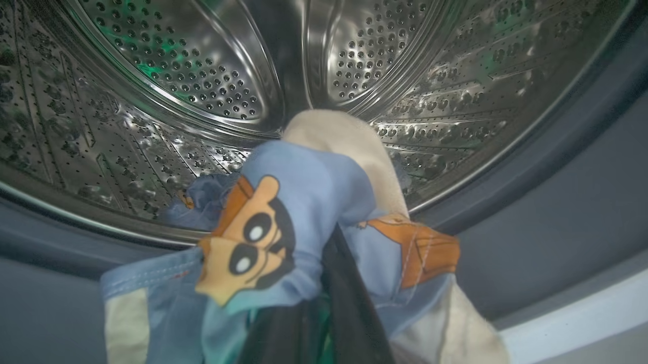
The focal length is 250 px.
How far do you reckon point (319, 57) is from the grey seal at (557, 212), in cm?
Best guess: 32.7 centimeters.
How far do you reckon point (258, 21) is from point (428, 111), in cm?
Best guess: 25.4 centimeters.
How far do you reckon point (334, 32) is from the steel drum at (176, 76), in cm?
Best guess: 23.6 centimeters.
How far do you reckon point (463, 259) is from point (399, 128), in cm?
Best guess: 26.4 centimeters.
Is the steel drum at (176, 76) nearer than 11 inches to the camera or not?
no
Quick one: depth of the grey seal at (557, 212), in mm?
113 millimeters from the camera.
